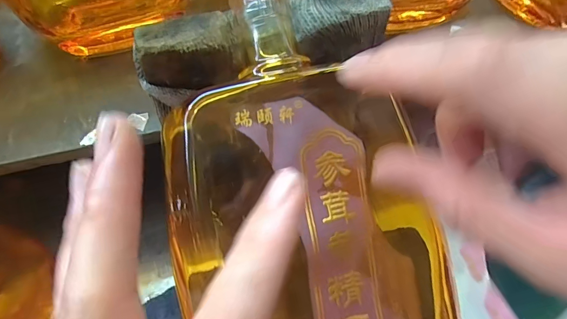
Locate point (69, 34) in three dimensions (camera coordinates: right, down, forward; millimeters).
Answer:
(-135, -79, 237)

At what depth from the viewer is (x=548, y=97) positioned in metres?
0.083

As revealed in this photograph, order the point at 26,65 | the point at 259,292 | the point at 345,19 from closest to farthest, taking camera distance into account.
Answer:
the point at 259,292, the point at 345,19, the point at 26,65

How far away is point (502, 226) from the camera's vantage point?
113 millimetres

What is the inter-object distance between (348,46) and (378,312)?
0.118 metres

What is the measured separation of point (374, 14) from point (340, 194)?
0.085m

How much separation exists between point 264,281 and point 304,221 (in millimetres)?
51

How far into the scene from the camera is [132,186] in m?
0.103

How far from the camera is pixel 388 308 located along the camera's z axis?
14.9 centimetres

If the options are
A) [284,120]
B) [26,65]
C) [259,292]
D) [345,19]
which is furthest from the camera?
[26,65]

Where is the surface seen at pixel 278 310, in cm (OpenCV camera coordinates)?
(-0.2, 6.7, 16.8)

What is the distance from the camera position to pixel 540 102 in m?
0.084

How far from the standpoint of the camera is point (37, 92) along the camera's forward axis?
0.785 ft

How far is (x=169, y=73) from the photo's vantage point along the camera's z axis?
0.169 meters

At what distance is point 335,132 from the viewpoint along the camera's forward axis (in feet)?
0.487

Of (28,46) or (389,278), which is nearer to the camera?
(389,278)

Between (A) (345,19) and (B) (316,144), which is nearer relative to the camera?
(B) (316,144)

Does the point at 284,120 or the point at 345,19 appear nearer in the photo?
the point at 284,120

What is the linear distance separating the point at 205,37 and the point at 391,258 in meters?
0.120

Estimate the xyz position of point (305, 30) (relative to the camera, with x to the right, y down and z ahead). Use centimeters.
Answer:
(1.0, -5.9, 17.2)

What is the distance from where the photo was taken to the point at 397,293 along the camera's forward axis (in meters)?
0.150
